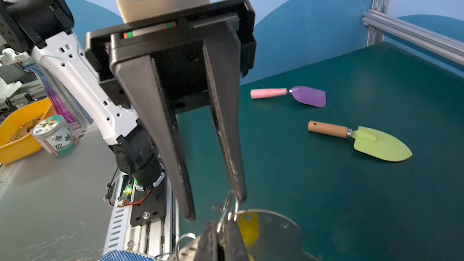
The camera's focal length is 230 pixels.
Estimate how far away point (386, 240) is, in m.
0.344
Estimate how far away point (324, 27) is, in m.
0.756
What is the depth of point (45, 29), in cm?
34.9
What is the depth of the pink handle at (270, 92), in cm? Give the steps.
Actual size ≈ 10.4 cm
Endpoints: (250, 94), (287, 92)
Size in the image = √((287 - 250)² + (94 - 92)²) = 37 px
Depth = focal length · actual size / size in the image = 230 · 10.4 / 37 = 64.6 cm
